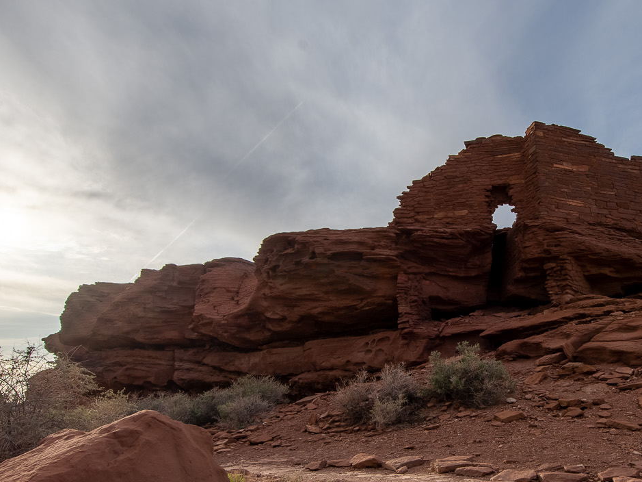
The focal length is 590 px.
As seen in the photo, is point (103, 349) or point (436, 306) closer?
point (436, 306)

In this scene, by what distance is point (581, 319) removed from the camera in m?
11.2

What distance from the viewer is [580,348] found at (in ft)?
33.1

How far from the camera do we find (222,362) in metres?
18.1

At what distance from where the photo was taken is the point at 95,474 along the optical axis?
11.7ft

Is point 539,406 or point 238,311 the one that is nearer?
point 539,406

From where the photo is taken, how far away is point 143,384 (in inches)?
763

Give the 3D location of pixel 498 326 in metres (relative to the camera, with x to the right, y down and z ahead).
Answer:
(3.89, 1.87, 12.36)

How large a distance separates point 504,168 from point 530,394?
281 inches

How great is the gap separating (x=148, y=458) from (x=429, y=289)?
11149 mm

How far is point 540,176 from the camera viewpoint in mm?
13412

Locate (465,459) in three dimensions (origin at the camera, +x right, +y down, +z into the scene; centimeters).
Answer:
(167, 253, 649)

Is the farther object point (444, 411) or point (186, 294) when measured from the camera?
point (186, 294)

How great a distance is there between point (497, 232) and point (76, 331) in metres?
14.2

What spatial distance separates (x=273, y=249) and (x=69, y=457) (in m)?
12.6

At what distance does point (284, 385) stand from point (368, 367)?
2.62m

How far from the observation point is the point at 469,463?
619 cm

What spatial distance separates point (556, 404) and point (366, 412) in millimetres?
3476

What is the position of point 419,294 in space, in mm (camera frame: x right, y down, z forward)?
(2458, 1321, 14348)

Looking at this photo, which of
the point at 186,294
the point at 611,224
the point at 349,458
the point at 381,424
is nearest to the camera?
the point at 349,458

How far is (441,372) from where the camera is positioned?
10.1m

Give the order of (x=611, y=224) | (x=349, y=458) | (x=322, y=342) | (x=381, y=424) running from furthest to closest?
(x=322, y=342) > (x=611, y=224) > (x=381, y=424) > (x=349, y=458)

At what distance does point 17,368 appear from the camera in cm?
815
